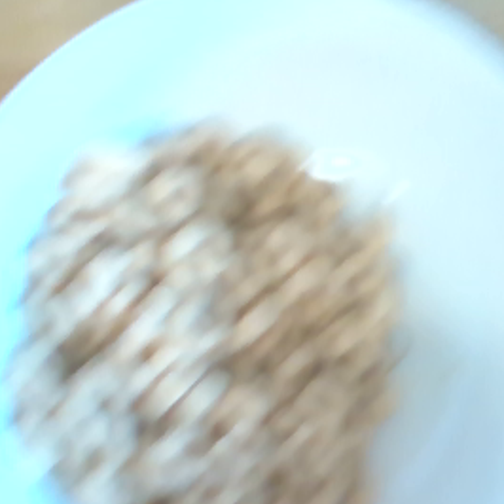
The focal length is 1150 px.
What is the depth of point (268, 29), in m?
0.26
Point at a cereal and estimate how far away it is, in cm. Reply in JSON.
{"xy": [203, 376], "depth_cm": 26.8}
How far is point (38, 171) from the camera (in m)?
0.25
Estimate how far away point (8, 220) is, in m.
0.25
